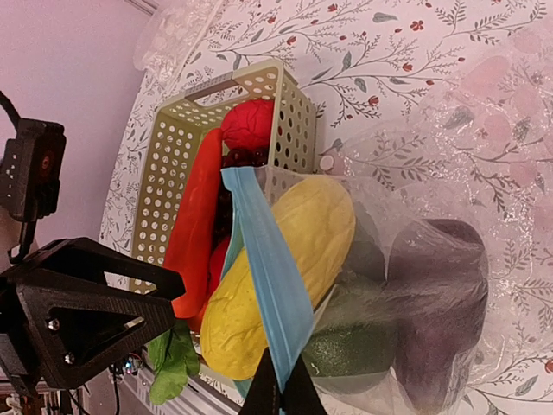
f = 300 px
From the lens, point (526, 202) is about 0.181 m away.
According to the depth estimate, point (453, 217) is 0.217 m from the camera.
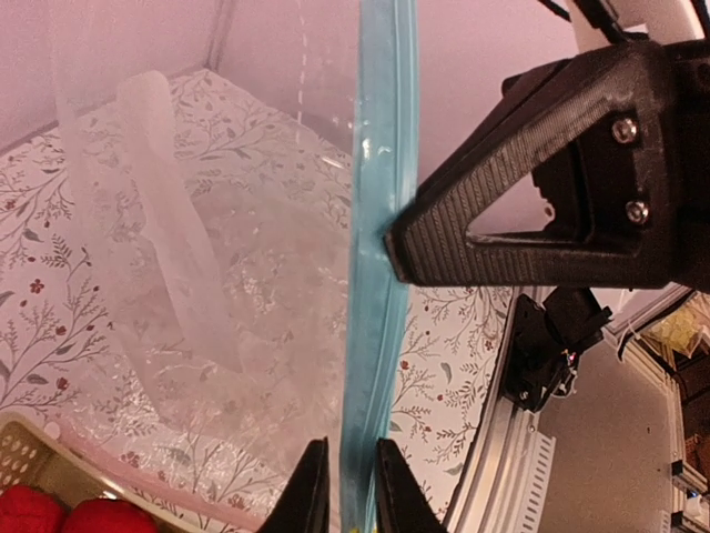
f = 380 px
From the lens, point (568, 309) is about 0.410 m away.
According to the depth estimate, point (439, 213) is 0.077 m from the camera.
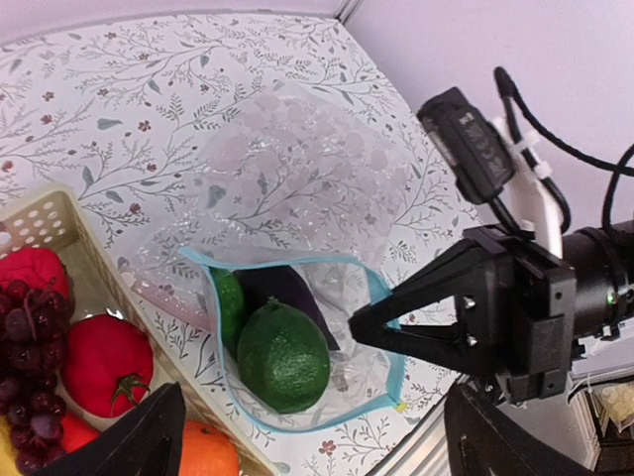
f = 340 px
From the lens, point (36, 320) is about 0.155 m away.
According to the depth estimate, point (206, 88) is 0.417 m from the camera.
